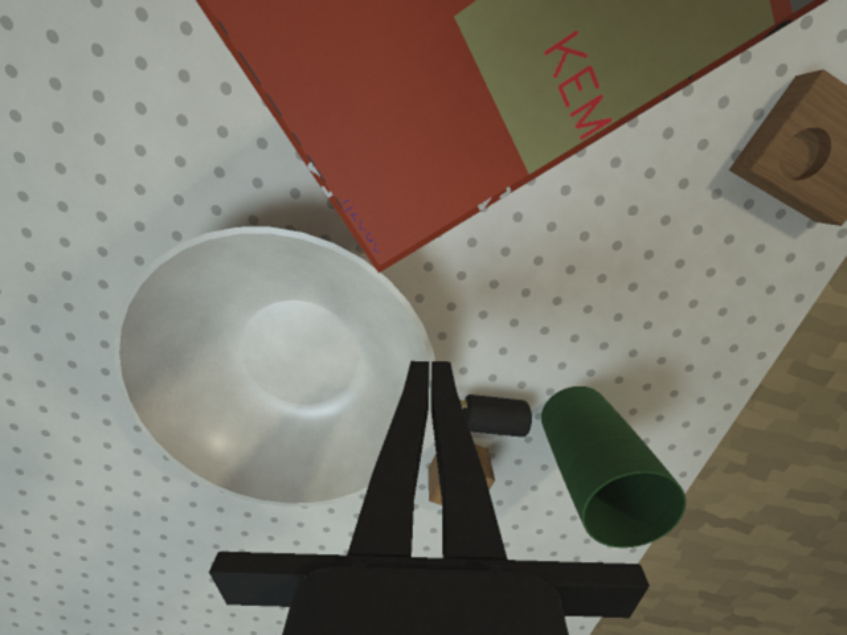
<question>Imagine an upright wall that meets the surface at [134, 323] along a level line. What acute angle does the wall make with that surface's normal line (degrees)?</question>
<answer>62</answer>
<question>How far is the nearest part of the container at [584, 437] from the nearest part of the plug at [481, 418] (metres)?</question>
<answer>0.013</answer>
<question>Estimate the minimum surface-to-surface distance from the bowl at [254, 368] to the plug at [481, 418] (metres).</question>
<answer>0.023</answer>
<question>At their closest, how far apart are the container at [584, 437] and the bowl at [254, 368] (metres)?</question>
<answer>0.078</answer>
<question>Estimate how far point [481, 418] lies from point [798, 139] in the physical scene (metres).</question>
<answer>0.224</answer>
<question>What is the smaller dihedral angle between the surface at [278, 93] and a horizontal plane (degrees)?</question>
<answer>0</answer>
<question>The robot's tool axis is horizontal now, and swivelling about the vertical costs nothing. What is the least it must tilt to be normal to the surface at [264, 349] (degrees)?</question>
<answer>90</answer>
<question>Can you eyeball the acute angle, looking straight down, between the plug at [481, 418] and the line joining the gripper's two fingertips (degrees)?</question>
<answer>7</answer>
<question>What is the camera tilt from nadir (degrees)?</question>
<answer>22</answer>
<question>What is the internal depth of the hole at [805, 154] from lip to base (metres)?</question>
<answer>0.006</answer>
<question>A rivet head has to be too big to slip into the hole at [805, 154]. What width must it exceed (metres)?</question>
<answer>0.025</answer>
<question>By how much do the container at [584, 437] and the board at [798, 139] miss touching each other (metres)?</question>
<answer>0.146</answer>
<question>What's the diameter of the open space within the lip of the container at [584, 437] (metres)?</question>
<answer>0.049</answer>
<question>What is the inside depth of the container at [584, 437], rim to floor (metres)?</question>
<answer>0.075</answer>
